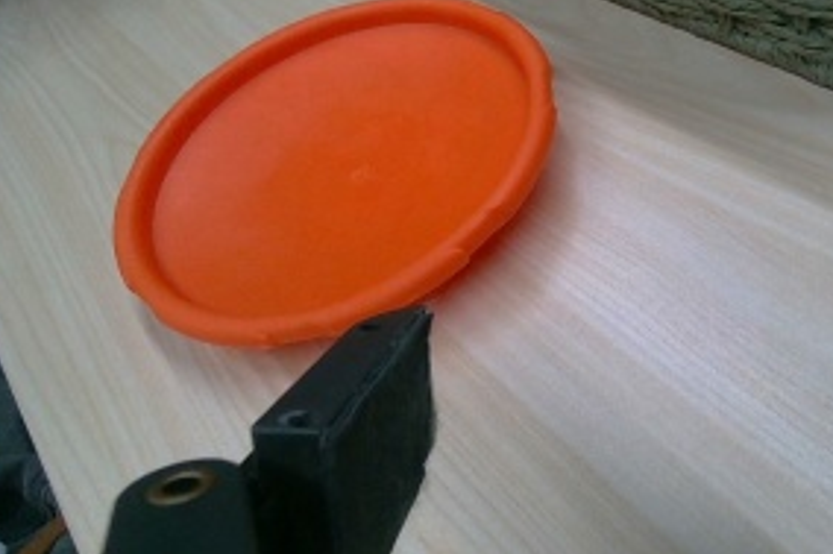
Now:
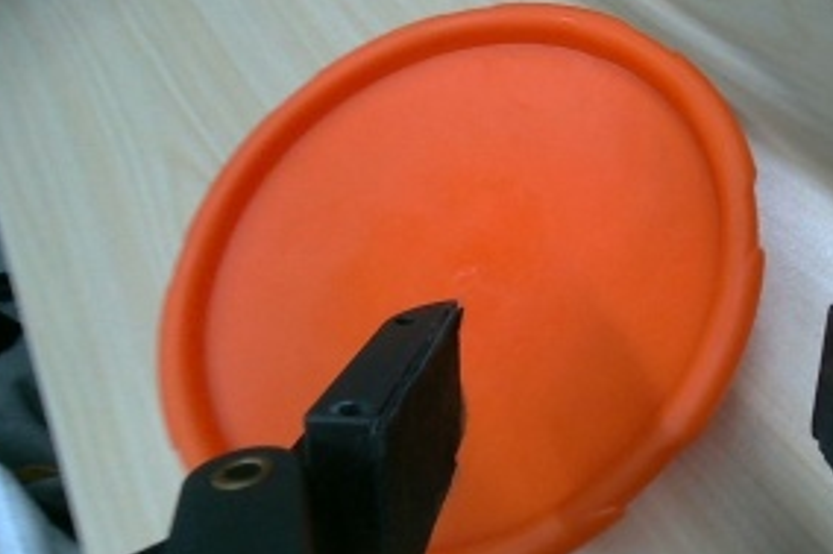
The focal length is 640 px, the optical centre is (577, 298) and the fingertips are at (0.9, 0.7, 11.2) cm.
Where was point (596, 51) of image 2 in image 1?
[449, 23]
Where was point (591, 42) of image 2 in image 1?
[446, 17]
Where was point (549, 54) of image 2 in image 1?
[416, 28]
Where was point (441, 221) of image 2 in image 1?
[339, 142]
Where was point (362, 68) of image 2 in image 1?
[268, 48]
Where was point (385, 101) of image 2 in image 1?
[287, 71]
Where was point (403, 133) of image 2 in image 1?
[303, 91]
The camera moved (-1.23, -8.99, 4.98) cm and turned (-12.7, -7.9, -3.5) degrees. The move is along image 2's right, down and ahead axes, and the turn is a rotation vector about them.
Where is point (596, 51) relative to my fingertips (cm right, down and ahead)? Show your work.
Same point in image 1: (449, 23)
Lens distortion: small
Corrected for the turn = (449, 23) rotated by (12.7, 7.9, 3.5) degrees = (552, -165)
Shift in y = -165 - 51 = -216 px
Pixels from centre = -165 - 298 = -463 px
Depth = (focal length × move down - pixels from centre × move ahead) / shift = (640 × (-8.99) - (-463) × 4.98) / (-216) = (-5753.6 - (-2305.74)) / (-216) = -3447.86 / (-216) = 16.0 cm
Right of the camera = (x - centre x) × depth / focal length = (596 - 577) × 16.0 / 640 = 0.5 cm
Down from the camera = (y - centre y) × depth / focal length = (51 - 298) × 16.0 / 640 = -6.2 cm
From the fingertips = (right, down, depth) - fingertips = (0.5, -6.2, 16.0) - (0.9, 0.7, 11.2) = (-0.4, -6.9, 4.8) cm
Would closing now pinch that exact spot? no
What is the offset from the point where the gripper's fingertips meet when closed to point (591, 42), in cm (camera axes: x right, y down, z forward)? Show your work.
Same point in image 1: (446, 17)
Lens distortion: small
Corrected for the turn = (446, 17) rotated by (12.7, 7.9, 3.5) degrees = (549, -173)
Shift in y = -173 - 42 = -215 px
Pixels from centre = -173 - 298 = -471 px
Depth = (focal length × move down - pixels from centre × move ahead) / shift = (640 × (-8.99) - (-471) × 4.98) / (-215) = (-5753.6 - (-2345.58)) / (-215) = -3408.02 / (-215) = 15.9 cm
Right of the camera = (x - centre x) × depth / focal length = (591 - 577) × 15.9 / 640 = 0.3 cm
Down from the camera = (y - centre y) × depth / focal length = (42 - 298) × 15.9 / 640 = -6.4 cm
From the fingertips = (right, down, depth) - fingertips = (0.3, -6.4, 15.9) - (0.9, 0.7, 11.2) = (-0.6, -7.1, 4.7) cm
Would closing now pinch that exact spot? no
